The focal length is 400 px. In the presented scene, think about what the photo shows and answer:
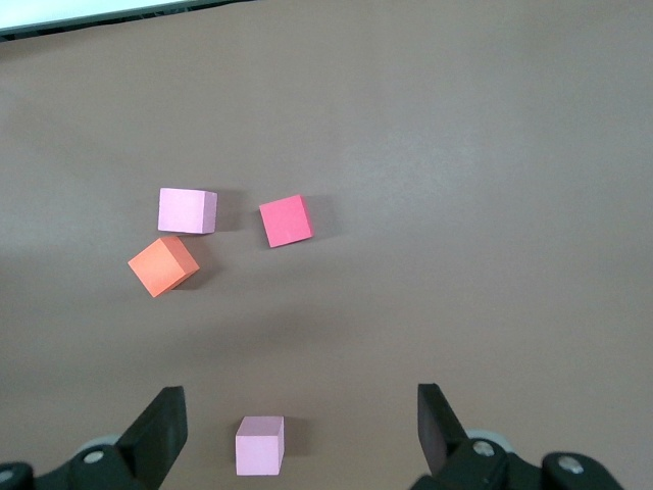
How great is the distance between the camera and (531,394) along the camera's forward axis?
0.60 m

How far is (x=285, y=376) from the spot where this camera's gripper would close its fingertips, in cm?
47.7

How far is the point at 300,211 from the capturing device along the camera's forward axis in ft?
1.76

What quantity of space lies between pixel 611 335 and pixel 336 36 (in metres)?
0.61

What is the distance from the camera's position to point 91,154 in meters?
0.60

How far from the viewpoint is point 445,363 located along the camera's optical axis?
60.5 centimetres

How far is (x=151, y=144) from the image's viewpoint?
59.7 cm

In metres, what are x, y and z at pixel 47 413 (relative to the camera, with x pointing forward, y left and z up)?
(0.632, 0.455, -0.270)

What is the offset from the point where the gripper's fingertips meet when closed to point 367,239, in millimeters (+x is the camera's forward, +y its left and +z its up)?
(432, -69, 71)

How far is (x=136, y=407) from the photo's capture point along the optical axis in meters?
0.63

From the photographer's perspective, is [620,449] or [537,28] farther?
[620,449]

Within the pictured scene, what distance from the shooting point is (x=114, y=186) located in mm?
603

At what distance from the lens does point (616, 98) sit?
566 millimetres

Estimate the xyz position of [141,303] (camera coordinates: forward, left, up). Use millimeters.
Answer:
(615, 294, -89)

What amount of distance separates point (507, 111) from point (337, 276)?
34.8 centimetres

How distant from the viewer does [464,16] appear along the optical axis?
1.856 feet

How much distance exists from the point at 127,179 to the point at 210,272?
0.628ft

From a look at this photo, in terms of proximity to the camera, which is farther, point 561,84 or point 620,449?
point 620,449

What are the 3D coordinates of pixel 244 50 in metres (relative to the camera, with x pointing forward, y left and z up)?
(0.581, 0.125, 0.290)

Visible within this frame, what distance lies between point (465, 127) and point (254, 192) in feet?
1.07

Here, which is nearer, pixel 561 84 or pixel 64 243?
pixel 561 84

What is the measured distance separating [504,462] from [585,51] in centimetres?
65.8

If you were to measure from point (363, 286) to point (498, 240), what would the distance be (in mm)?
213

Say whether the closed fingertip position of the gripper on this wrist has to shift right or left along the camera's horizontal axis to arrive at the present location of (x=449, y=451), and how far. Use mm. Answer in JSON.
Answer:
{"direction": "right", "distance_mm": 46}

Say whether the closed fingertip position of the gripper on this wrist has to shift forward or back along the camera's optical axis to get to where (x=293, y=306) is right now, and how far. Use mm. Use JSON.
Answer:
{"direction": "forward", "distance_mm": 443}
